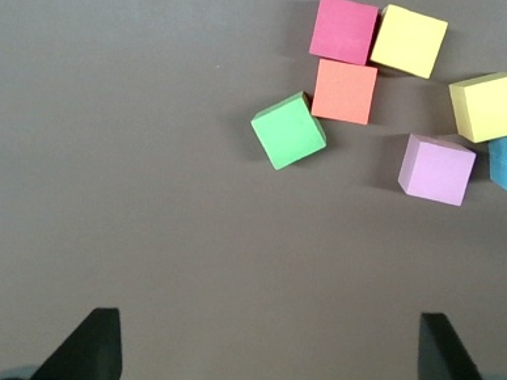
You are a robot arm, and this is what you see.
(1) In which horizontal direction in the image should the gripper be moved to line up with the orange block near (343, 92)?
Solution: right
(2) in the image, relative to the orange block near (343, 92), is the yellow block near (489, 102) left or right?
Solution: right
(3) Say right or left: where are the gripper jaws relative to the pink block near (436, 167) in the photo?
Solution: left
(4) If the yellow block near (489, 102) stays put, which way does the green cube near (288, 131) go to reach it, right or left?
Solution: right
